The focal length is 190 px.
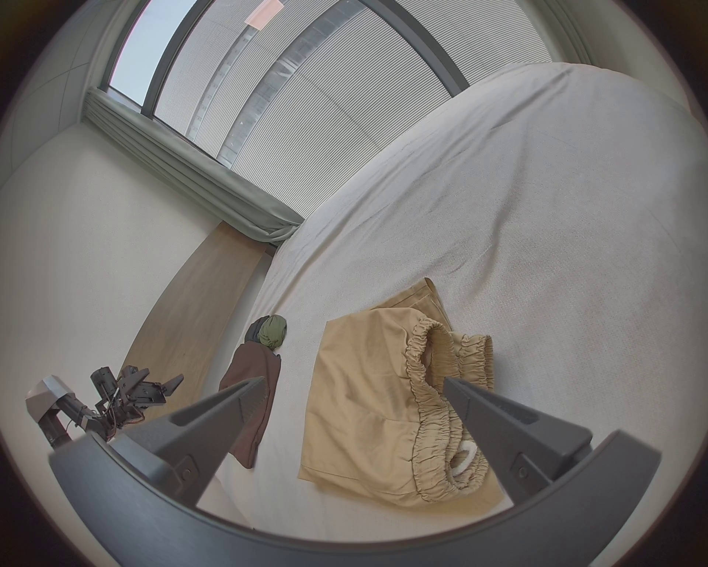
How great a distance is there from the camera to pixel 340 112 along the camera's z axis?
0.87 metres

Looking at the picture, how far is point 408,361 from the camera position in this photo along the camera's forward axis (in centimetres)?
16.4

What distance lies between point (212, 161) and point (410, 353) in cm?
150.5

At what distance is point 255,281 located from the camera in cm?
125.2

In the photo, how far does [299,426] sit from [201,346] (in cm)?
82.8

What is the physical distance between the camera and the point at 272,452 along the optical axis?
29.6 centimetres

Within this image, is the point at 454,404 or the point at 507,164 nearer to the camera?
the point at 454,404

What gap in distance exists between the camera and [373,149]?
1021 millimetres

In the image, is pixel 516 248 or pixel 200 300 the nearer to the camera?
pixel 516 248

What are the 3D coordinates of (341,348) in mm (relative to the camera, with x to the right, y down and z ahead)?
(-17, 90, 264)

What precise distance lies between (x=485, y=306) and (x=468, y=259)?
0.07 metres

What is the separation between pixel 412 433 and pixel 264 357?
0.47 metres

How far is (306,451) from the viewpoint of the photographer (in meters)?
0.19

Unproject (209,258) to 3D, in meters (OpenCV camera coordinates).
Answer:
(-0.896, -0.160, 1.013)

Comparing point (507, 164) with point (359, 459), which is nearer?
point (359, 459)

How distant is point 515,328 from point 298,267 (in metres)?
0.73

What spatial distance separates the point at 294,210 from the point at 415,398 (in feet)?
4.60

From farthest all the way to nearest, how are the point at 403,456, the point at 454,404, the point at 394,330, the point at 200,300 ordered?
the point at 200,300
the point at 394,330
the point at 403,456
the point at 454,404

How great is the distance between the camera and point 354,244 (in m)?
0.49

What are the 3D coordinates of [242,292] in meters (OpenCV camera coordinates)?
(-0.717, 0.055, 1.136)

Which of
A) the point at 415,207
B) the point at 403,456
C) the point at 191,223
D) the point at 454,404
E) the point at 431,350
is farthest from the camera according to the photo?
the point at 191,223

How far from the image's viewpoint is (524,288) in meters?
0.16

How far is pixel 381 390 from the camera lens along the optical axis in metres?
0.20
